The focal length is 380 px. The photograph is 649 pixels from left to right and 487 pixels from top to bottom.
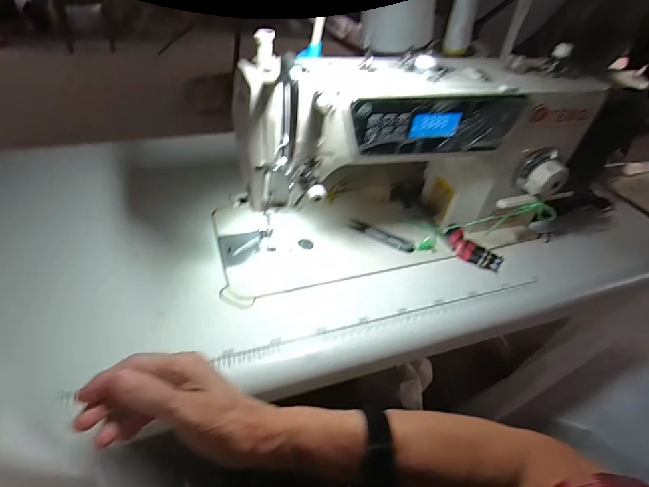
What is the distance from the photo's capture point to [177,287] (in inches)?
16.74

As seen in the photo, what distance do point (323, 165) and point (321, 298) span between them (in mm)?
149

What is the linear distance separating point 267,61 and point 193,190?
0.875 ft

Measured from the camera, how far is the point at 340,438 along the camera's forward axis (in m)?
0.276

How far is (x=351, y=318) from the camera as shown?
0.420 metres

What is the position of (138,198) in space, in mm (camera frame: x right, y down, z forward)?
(-266, -65, 531)

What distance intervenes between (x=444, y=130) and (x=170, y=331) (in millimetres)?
358

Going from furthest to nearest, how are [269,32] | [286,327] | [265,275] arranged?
[265,275] → [286,327] → [269,32]

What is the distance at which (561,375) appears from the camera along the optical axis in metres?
0.551

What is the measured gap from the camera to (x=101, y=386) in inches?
9.52

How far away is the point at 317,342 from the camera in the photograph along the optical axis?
1.287 feet

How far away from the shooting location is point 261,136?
14.00 inches

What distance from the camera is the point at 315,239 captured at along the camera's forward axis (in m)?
0.512

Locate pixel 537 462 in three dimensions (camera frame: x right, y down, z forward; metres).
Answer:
(0.154, 0.159, 0.278)

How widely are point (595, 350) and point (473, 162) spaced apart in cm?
32.4

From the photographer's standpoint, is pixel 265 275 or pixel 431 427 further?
pixel 265 275

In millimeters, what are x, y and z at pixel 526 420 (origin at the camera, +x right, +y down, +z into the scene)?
(303, 266, 578)

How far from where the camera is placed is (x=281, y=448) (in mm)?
265

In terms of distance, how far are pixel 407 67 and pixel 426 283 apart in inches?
9.60

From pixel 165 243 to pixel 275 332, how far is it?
195mm

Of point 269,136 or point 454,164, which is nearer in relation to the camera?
point 269,136

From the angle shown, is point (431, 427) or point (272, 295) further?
point (272, 295)

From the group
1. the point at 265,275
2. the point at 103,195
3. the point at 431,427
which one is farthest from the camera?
the point at 103,195
